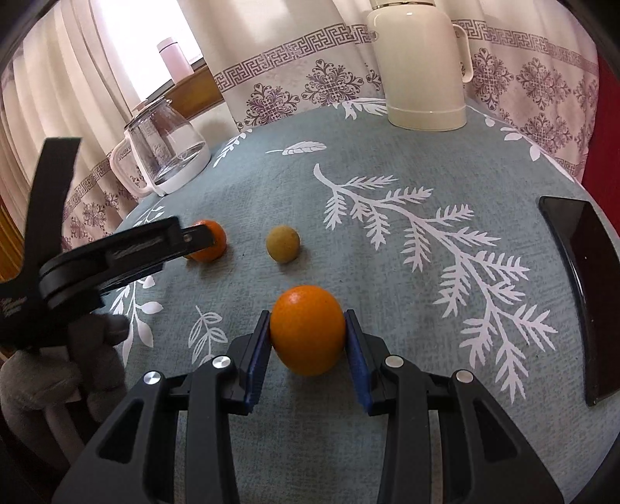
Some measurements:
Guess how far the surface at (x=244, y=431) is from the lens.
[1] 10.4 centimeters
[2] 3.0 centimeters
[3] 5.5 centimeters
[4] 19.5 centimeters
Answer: 1
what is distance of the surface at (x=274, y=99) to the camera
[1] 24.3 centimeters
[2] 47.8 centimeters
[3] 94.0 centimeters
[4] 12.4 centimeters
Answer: 2
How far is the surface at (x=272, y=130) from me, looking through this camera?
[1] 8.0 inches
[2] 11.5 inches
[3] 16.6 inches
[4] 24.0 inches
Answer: 3
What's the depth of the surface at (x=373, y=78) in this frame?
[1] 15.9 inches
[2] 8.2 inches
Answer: 1
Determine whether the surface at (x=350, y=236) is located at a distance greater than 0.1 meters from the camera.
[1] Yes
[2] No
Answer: 1
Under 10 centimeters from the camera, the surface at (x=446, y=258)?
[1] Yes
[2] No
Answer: 2
